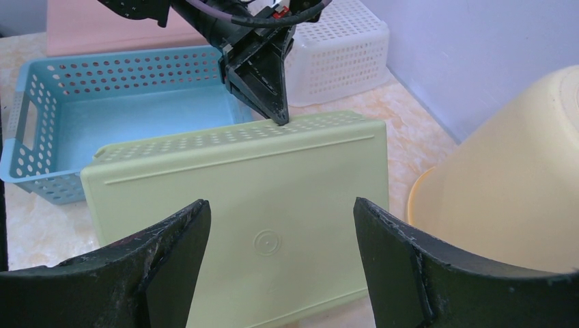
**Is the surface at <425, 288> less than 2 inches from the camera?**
No

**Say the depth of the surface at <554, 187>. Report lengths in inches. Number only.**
9.7

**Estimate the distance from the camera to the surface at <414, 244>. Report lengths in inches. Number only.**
3.5

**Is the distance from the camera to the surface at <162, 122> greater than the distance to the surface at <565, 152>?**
Yes

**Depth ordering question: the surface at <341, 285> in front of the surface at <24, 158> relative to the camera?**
Yes

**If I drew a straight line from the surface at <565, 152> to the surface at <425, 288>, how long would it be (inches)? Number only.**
9.9

